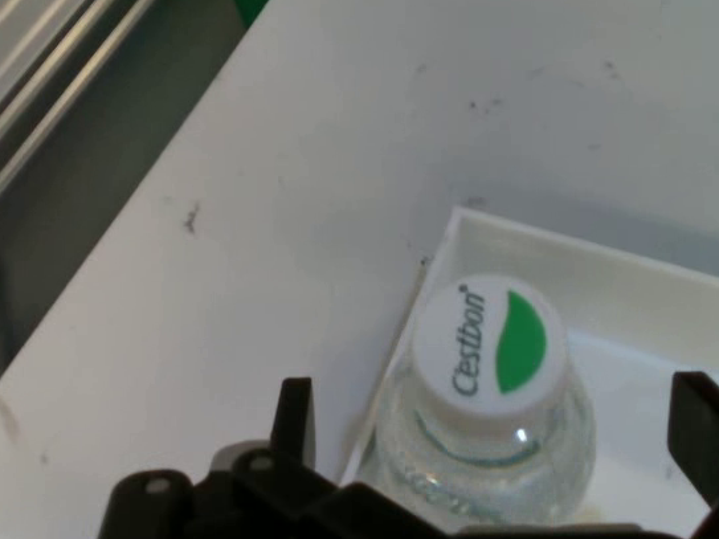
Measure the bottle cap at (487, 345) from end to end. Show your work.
Real size ~ 3.2 cm
Endpoints: (462, 280), (519, 427)
Size in pixels = sqrt((519 - 462)**2 + (427 - 280)**2) = 158 px
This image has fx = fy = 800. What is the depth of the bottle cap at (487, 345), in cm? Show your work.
Distance from the camera = focal length * real size / size in pixels = 800 * 3.2 / 158 = 16.2 cm
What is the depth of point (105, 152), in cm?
71.7
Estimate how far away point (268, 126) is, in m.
0.44
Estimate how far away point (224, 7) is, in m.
0.72
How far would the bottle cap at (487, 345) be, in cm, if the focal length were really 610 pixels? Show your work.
Distance from the camera = focal length * real size / size in pixels = 610 * 3.2 / 158 = 12.4 cm
